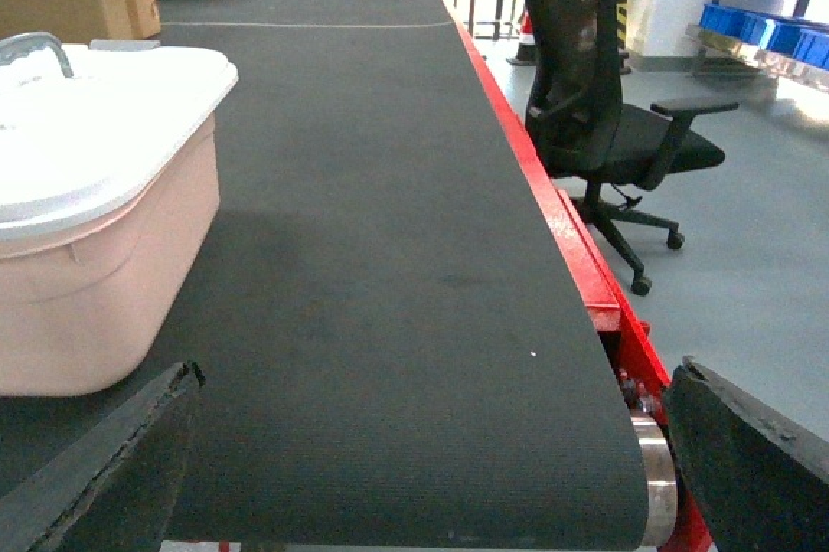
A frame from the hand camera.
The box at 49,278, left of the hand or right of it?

For alignment with the box at 49,278, the direction of travel is left.

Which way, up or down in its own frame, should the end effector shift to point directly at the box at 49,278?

In the tool frame, the vertical direction toward the box at 49,278 is down.

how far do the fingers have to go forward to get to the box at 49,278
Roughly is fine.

In the gripper's forward direction, the gap from the tips to the box at 49,278 measures 18 cm.

